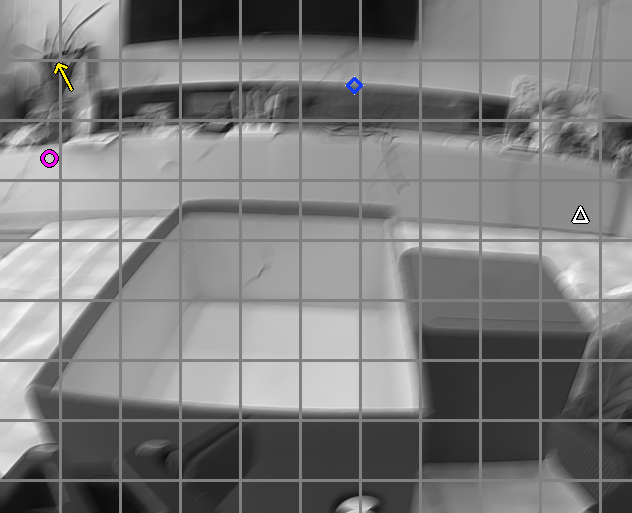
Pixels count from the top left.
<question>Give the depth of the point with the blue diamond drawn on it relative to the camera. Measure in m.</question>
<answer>1.85 meters</answer>
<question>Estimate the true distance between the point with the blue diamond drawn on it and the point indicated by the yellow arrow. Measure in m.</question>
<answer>1.25 meters</answer>
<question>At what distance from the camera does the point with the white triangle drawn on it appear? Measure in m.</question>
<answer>1.71 meters</answer>
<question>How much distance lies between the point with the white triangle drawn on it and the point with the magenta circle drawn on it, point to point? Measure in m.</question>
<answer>2.11 meters</answer>
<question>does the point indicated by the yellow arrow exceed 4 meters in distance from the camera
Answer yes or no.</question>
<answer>No</answer>
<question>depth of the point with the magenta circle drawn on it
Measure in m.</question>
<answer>1.81 meters</answer>
